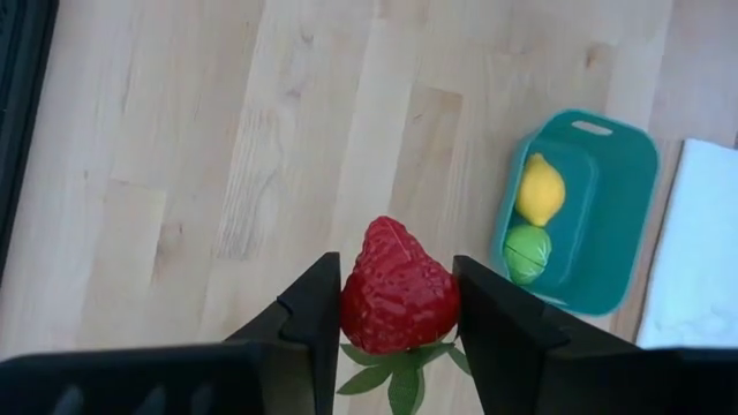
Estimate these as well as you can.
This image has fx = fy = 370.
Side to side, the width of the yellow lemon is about 1.5 inches.
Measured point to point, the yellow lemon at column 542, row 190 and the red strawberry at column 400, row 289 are 10.0 inches apart.
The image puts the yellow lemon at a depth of 11.8 inches.
